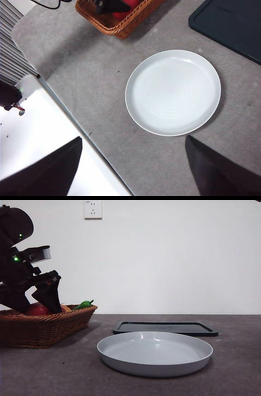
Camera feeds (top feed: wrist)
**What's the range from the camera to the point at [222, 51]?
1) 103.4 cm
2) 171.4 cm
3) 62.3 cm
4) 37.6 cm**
4

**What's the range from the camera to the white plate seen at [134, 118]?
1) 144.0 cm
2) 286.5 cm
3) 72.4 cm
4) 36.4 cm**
4

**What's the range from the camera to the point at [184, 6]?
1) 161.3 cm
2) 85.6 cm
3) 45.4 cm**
3

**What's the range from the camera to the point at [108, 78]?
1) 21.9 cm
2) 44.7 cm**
2

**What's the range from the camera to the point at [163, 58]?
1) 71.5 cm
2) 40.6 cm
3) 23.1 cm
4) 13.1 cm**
2

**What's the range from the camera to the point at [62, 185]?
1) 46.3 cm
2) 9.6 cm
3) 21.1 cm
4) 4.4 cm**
2

